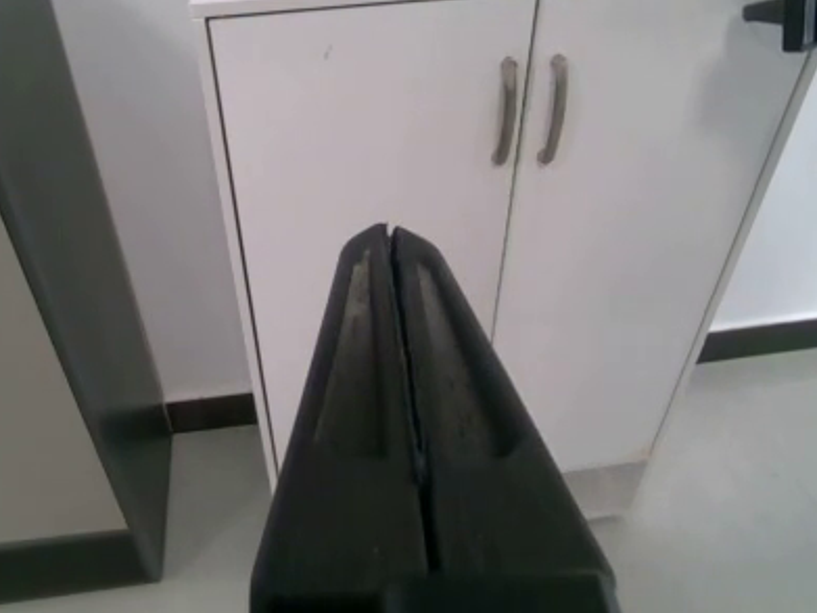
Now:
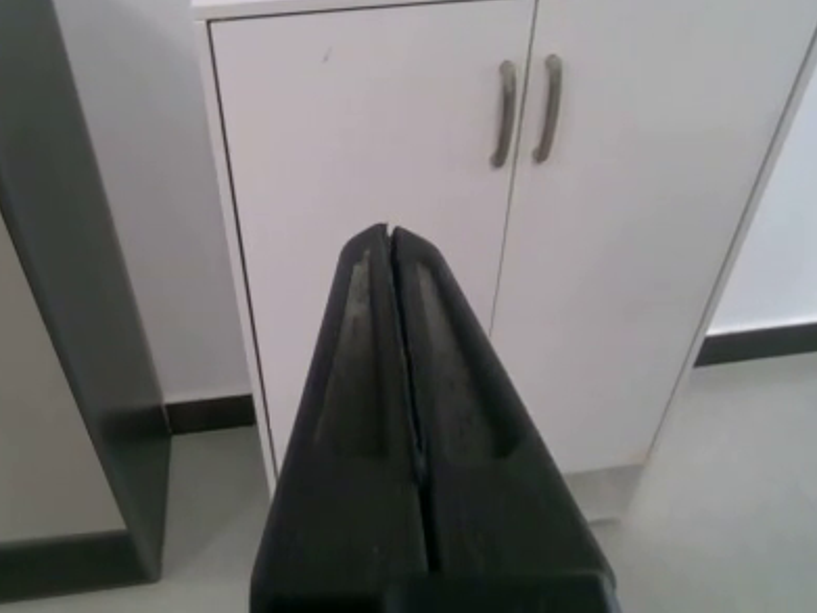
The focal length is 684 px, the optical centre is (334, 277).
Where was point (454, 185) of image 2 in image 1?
[455, 182]
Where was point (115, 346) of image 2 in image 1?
[116, 345]
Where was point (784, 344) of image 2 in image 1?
[786, 340]
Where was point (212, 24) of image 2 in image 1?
[210, 21]
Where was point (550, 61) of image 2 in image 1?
[556, 61]
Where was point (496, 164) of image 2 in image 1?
[497, 162]
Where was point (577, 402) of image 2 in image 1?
[579, 400]
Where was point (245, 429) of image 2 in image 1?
[246, 428]
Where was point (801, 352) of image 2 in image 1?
[803, 348]
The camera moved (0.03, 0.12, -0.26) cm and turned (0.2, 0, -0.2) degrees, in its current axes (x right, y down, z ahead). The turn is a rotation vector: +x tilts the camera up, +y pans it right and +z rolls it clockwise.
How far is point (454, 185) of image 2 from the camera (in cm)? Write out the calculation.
In image 1: (455, 182)
Lens distortion: small
Corrected for the turn = (455, 182) rotated by (-0.2, 0, 0.2) degrees = (455, 185)
Disparity in x = 455 − 454 = 1 px, too small to triangulate
Depth ≈ 53.5 cm
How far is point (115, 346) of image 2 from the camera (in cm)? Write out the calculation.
In image 1: (116, 345)
Lens distortion: small
Corrected for the turn = (116, 345) rotated by (-0.2, 0, 0.2) degrees = (116, 347)
Disparity in x = 116 − 115 = 1 px, too small to triangulate
Depth ≈ 75.6 cm
